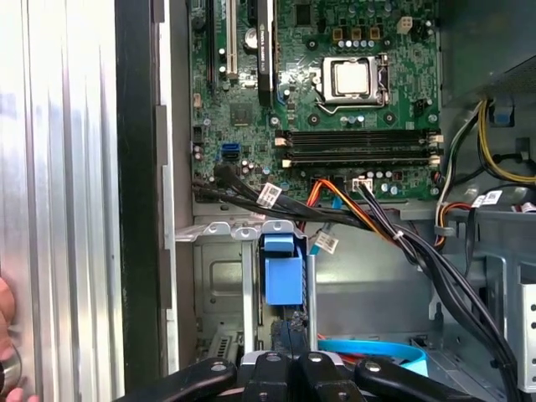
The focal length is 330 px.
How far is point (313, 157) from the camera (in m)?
0.32
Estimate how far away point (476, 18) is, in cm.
28.1
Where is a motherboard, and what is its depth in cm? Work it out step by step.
Location: (311, 90)
Edges: (193, 100), (438, 100)
Apparent size = 438 - 193 = 245 px
Real size ≈ 24.5 cm
Depth = focal length * real size / apparent size = 330 * 24.5 / 245 = 33.0 cm
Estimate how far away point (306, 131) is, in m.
0.33
